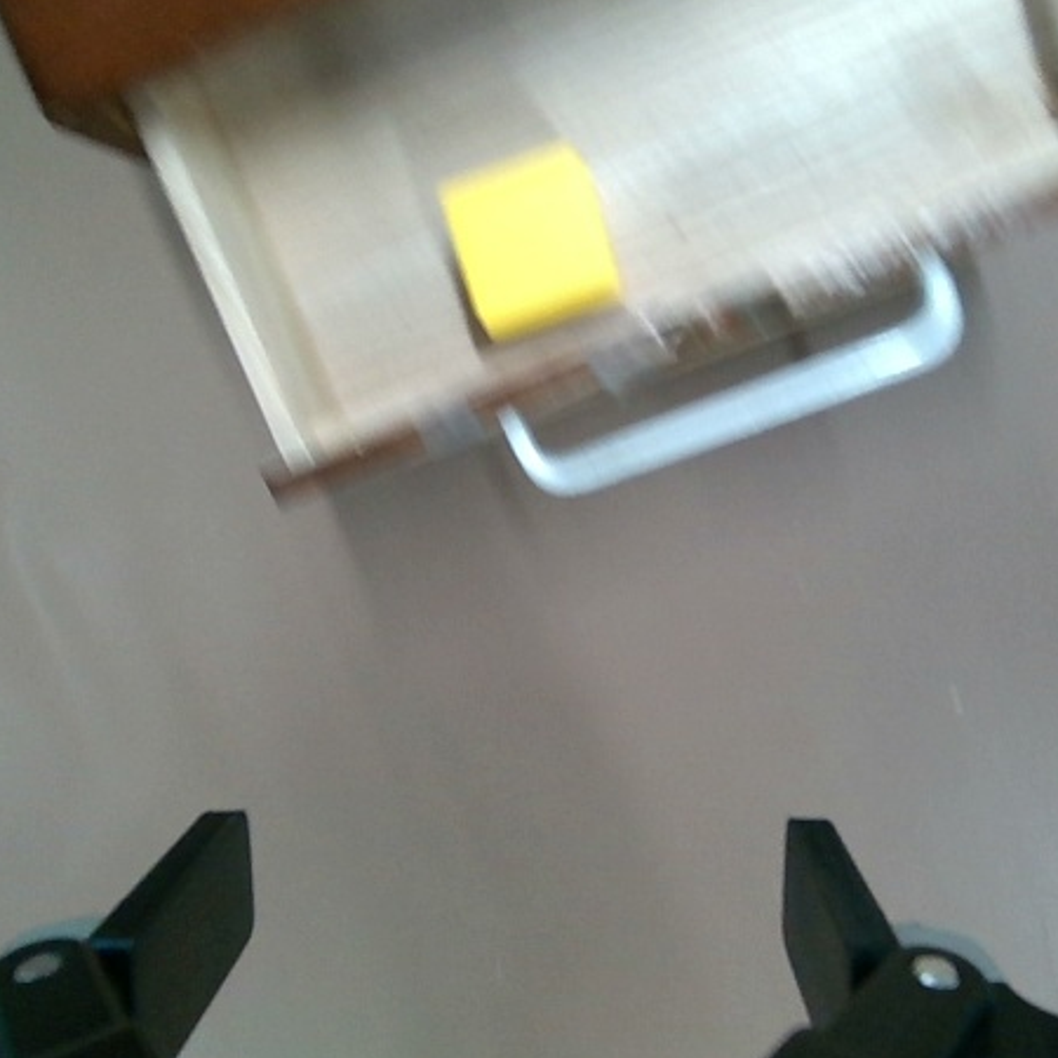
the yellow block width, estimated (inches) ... 1.9
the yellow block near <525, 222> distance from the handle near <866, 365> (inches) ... 5.7
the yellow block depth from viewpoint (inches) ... 11.8
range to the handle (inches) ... 14.0
